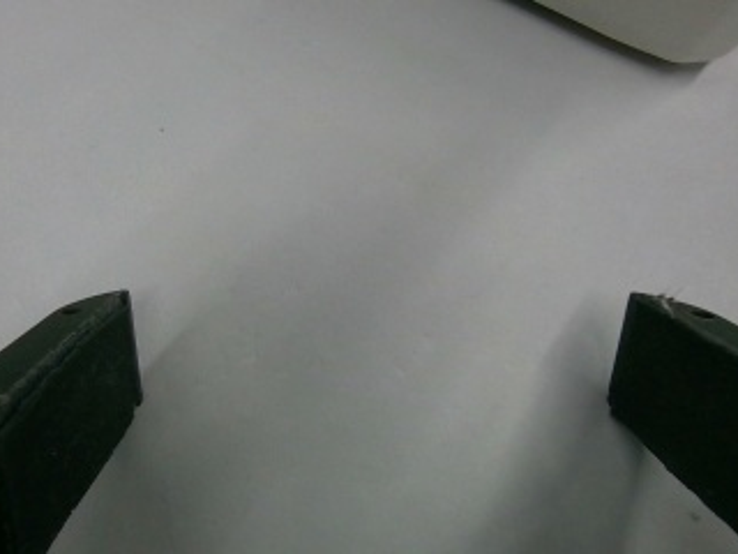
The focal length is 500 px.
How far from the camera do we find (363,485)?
0.303 ft

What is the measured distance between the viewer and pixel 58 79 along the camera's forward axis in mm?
130

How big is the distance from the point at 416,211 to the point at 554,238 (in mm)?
32

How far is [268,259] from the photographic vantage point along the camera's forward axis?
0.111m

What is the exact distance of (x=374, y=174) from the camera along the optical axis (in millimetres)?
122

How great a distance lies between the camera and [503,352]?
10.5 centimetres

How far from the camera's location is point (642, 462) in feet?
0.321

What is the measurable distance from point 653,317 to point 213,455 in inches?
3.10

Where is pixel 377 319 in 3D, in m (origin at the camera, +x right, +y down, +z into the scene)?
(0.002, 0.009, 0.106)

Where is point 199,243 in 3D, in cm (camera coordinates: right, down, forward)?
(-3.9, -0.8, 11.1)

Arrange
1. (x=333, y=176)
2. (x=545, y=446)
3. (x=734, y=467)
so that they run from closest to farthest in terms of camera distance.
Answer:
(x=734, y=467)
(x=545, y=446)
(x=333, y=176)

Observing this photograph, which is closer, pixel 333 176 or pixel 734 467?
pixel 734 467

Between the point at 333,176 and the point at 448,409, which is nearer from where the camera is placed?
the point at 448,409

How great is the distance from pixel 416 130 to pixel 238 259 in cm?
5.6

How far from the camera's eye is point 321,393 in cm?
9.9

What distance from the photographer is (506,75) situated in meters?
0.139

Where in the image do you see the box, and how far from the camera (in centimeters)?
(665, 21), 13.3 centimeters
